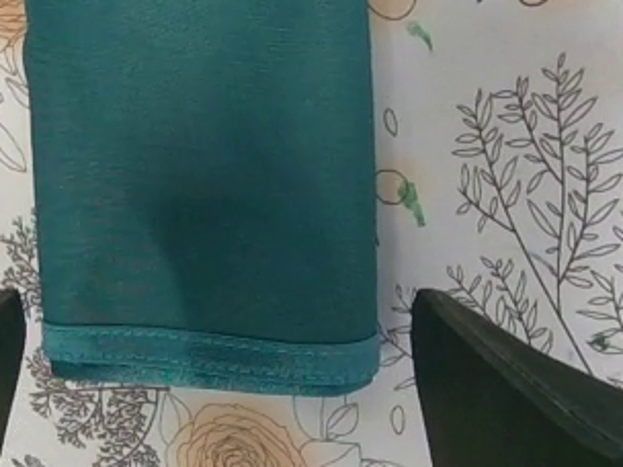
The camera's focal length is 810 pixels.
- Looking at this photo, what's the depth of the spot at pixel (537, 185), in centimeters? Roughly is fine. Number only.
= 18
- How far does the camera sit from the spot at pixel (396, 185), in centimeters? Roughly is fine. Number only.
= 18
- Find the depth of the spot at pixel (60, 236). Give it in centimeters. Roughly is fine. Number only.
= 19
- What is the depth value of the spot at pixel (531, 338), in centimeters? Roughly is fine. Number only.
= 18
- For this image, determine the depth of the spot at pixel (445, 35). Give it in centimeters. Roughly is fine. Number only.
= 17
